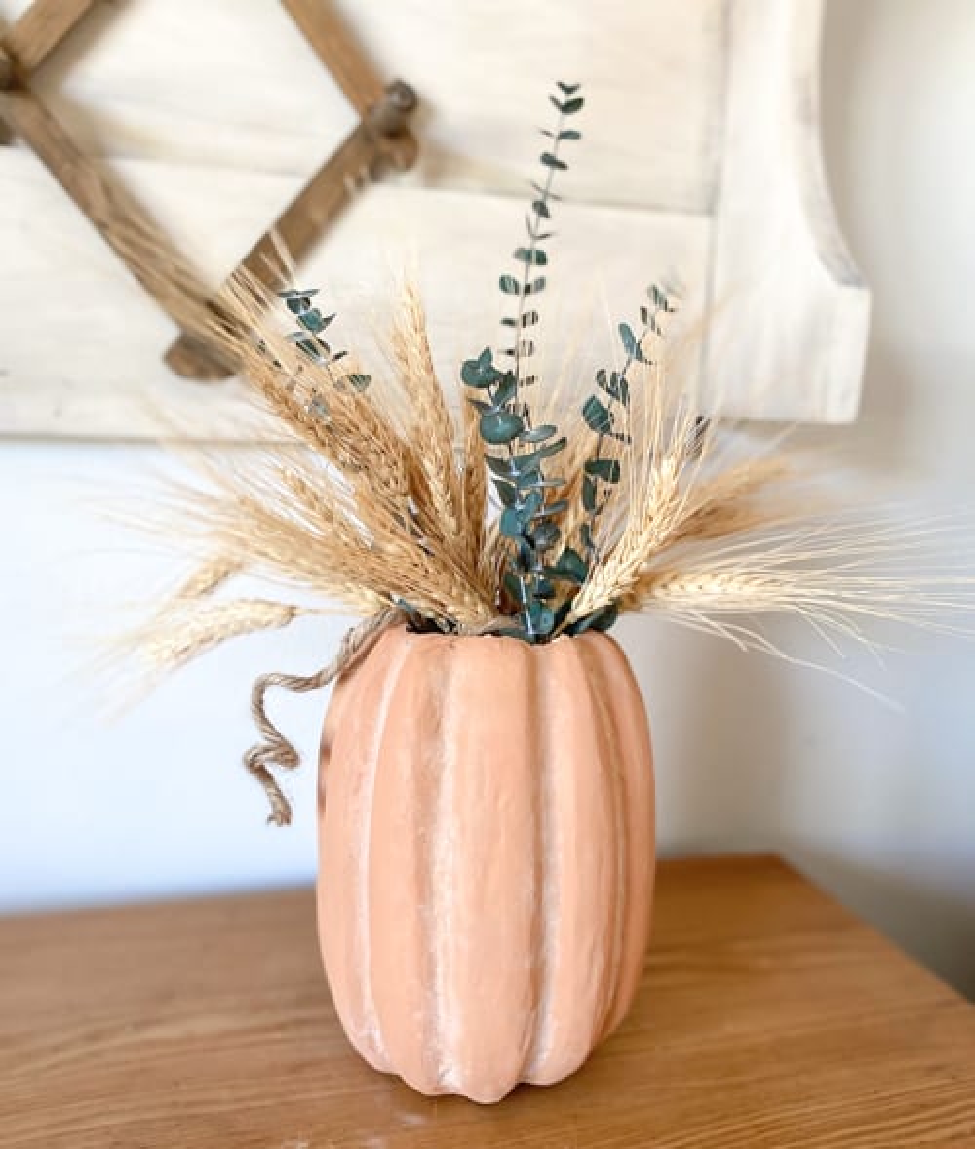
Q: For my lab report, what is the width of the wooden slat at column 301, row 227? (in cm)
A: About 2.5 cm across.
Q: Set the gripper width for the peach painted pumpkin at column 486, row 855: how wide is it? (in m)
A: Looks like 0.158 m.
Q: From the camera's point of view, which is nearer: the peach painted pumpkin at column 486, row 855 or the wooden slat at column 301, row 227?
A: The peach painted pumpkin, by the look of it.
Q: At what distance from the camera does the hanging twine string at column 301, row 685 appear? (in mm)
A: Maybe 754 mm.
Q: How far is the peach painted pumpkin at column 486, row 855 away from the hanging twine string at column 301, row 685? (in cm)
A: My estimate is 13.9 cm.
